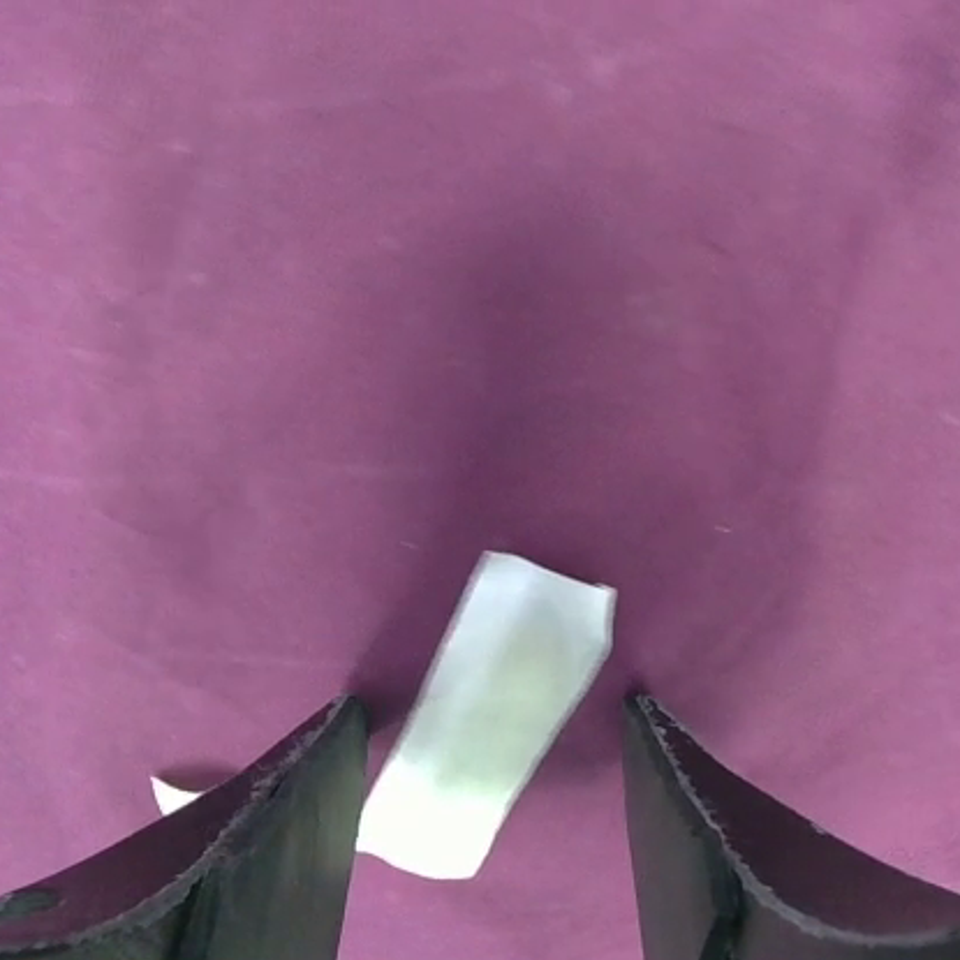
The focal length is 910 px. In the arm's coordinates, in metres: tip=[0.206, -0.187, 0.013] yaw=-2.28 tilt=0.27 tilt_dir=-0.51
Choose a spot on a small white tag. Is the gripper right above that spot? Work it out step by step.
Small white tag: pixel (484, 711)
Going straight down, the gripper lands at: (495, 706)
Error right in the picture ≈ -0.001 m
Error up in the picture ≈ -0.001 m
Picture right, in the arm's axes = (cos(yaw), sin(yaw)) = (cos(-2.28), sin(-2.28)) = (-0.651, -0.759)
Picture up, in the arm's axes = (-sin(yaw), cos(yaw)) = (0.759, -0.651)
Move = error right * picture right + error up * picture up = -0.001 * (-0.651, -0.759) + (-0.001) * (0.759, -0.651) = (0.000, 0.001) m
Target = tip + move = (0.206, -0.187) + (0.000, 0.001) = (0.206, -0.186) m
Distance to move = sqrt(0.000^2 + 0.001^2) = 0.001 m
Lined up (within 0.02 m)? 0.001 < 0.02, so yes
